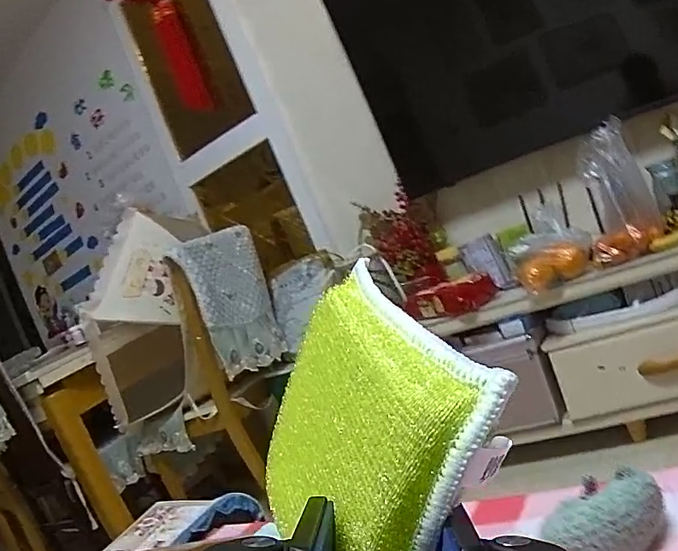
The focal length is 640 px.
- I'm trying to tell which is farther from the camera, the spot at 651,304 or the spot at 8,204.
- The spot at 8,204 is further away.
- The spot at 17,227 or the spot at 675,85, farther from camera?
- The spot at 17,227 lies farther out.
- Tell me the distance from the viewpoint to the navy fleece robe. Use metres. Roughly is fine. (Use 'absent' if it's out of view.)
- absent
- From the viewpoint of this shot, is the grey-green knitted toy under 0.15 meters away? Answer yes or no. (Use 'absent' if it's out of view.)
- no
